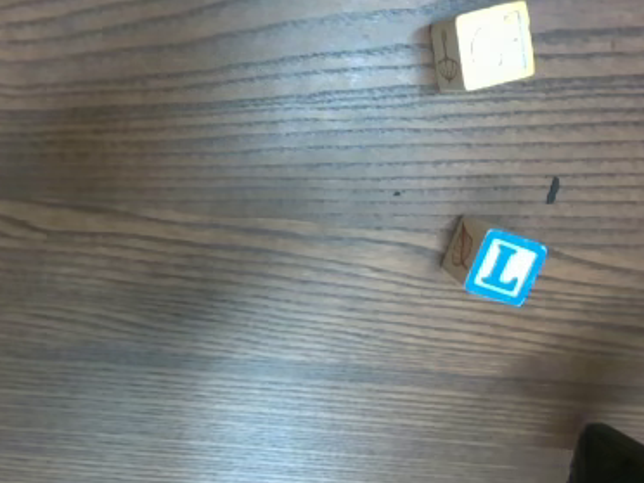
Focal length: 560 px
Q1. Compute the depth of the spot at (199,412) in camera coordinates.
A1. 28.9 centimeters

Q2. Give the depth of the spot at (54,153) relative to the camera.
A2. 24.6 centimeters

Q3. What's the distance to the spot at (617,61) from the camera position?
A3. 27.6 centimeters

